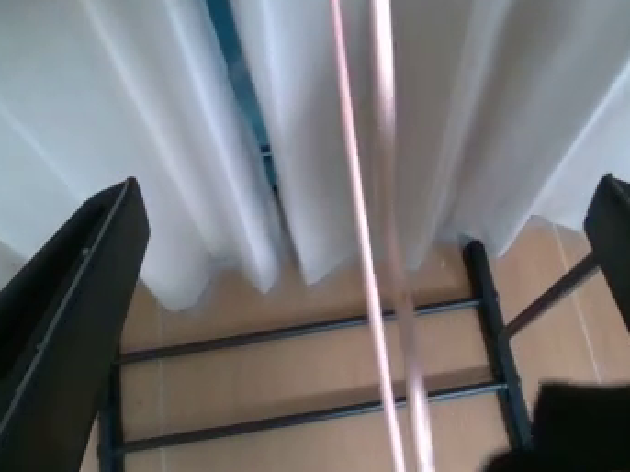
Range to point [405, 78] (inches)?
About 26.0 inches.
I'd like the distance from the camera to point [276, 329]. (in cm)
About 120.5 centimetres.
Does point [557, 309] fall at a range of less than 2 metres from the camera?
Yep.
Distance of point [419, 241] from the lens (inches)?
About 41.6 inches.
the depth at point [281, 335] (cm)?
About 119.8 centimetres.
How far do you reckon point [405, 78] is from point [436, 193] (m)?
About 0.261 metres.
